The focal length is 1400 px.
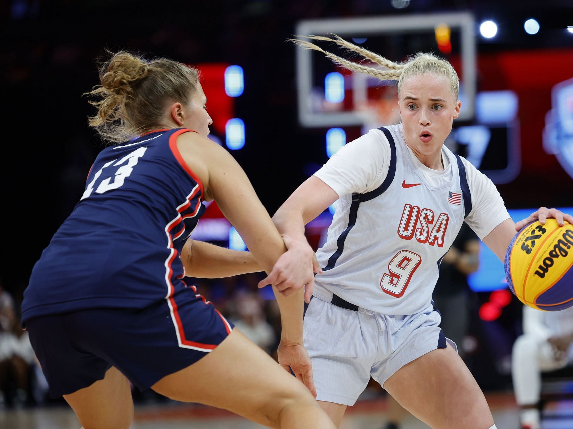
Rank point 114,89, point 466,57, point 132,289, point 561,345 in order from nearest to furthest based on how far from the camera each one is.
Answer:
point 132,289 < point 114,89 < point 561,345 < point 466,57

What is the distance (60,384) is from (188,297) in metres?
0.49

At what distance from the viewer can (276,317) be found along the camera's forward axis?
18221 mm

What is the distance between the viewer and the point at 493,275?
18.4 m

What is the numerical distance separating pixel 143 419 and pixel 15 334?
3889mm

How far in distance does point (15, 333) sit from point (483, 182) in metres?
13.1

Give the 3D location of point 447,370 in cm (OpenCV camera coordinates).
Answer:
(61, 60, 535)

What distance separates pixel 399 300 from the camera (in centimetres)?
556

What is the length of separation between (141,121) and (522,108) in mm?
14558

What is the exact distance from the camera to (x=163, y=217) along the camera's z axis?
411cm

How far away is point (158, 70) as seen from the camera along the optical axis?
15.7 feet

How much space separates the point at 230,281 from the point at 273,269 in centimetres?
1625

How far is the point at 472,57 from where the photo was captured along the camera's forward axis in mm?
17418

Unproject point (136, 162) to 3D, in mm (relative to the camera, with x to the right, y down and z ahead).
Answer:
(-451, -158, 4238)

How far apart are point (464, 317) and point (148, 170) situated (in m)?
7.77

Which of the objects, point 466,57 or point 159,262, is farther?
point 466,57

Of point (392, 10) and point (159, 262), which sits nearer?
point (159, 262)

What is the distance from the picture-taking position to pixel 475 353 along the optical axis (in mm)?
18900

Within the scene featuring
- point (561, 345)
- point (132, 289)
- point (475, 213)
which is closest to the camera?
point (132, 289)

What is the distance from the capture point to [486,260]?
60.5ft

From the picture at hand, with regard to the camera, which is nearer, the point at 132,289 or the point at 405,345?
the point at 132,289

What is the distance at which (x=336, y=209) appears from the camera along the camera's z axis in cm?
576

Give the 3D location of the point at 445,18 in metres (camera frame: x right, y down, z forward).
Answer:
(1.97, -2.43, 17.34)
